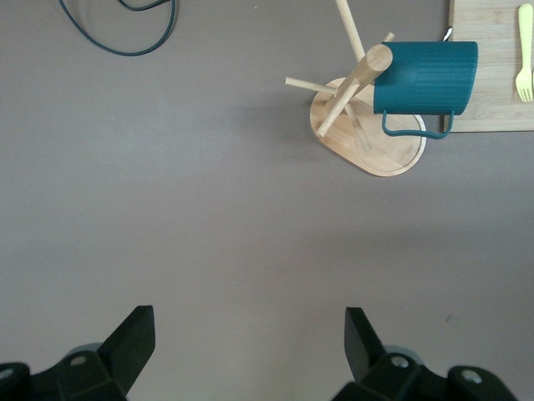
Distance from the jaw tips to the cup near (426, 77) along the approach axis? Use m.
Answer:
0.195 m.
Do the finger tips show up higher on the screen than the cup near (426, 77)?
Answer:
No.
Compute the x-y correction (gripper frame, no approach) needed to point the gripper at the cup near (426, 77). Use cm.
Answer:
17.8 cm to the right, then 18.1 cm up.
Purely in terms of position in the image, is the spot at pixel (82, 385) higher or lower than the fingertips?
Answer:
Lower.
